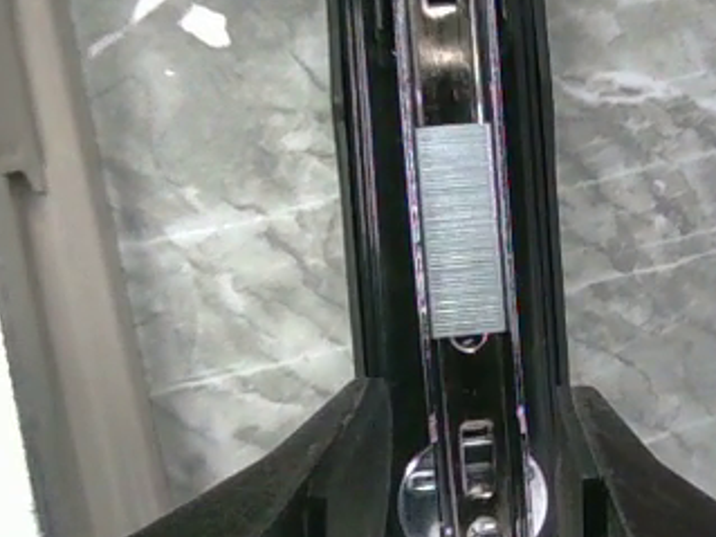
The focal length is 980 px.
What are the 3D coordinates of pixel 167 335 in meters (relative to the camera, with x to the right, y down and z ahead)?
(-0.036, 0.013, 0.194)

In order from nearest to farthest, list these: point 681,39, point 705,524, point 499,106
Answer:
point 705,524 < point 499,106 < point 681,39

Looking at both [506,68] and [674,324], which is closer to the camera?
[506,68]

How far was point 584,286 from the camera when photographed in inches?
7.29

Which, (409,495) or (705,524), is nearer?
(705,524)

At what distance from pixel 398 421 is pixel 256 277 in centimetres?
4.2

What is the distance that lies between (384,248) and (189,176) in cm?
4.5

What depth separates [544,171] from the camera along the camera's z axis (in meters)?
0.160

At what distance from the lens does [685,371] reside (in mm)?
187

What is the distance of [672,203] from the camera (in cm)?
18.1

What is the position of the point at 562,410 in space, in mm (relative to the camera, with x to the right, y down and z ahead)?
(27, 19, 127)

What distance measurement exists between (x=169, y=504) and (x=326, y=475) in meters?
0.101

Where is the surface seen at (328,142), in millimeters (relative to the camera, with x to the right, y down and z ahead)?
(-5, -23, 184)

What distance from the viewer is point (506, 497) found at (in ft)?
0.549

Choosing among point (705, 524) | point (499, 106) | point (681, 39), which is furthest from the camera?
point (681, 39)

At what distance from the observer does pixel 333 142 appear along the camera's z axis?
0.180 metres

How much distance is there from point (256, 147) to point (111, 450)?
0.064 m

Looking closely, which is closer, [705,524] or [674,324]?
[705,524]

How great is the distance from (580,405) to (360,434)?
1.15 inches

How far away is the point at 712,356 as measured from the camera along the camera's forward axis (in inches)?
7.30

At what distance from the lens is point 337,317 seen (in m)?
0.190

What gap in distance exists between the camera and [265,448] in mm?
197

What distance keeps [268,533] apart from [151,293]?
0.359 feet
